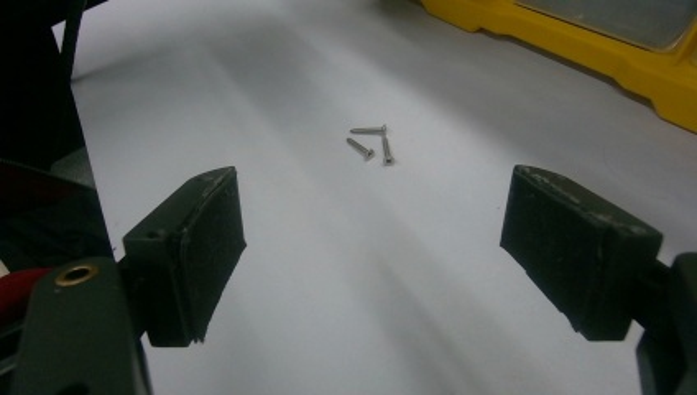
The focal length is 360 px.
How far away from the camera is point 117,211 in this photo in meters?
0.238

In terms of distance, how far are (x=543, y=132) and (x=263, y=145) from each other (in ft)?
0.585

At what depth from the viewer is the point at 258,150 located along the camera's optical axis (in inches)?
9.71

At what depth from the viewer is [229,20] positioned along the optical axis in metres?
0.374

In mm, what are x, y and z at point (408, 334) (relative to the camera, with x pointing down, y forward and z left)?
(61, 157, -27)

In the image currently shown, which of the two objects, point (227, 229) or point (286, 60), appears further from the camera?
point (286, 60)

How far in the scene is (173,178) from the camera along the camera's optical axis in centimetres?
24.7

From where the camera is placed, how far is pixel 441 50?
0.905 feet

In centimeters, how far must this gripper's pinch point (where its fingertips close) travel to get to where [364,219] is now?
8.5

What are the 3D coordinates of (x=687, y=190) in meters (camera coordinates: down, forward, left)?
(-0.004, 0.173, -0.165)

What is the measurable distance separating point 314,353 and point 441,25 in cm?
26.9

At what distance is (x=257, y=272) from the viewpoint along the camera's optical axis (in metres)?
0.190

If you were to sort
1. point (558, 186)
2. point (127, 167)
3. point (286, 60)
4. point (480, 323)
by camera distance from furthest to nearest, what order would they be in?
point (286, 60)
point (127, 167)
point (480, 323)
point (558, 186)

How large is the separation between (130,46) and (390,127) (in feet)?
1.046

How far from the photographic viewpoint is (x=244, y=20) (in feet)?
1.209

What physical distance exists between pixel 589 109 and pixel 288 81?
212 millimetres

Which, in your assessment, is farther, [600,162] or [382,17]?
[382,17]

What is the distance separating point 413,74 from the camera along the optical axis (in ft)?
0.866

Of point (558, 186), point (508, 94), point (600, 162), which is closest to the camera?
point (558, 186)

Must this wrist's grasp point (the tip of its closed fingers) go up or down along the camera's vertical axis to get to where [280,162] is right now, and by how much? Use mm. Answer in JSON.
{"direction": "up", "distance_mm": 30}

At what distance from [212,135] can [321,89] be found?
0.291ft

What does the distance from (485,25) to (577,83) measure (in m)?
0.079

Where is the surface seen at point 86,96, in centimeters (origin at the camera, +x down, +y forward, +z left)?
(-9.6, 33.5, 24.8)

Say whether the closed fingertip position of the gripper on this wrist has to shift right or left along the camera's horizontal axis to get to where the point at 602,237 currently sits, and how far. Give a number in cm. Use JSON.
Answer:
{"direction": "right", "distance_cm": 4.1}

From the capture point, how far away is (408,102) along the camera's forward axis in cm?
24.7

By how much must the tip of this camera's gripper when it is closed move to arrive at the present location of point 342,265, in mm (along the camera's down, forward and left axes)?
(28, 71, 11)

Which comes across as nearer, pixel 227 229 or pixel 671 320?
pixel 671 320
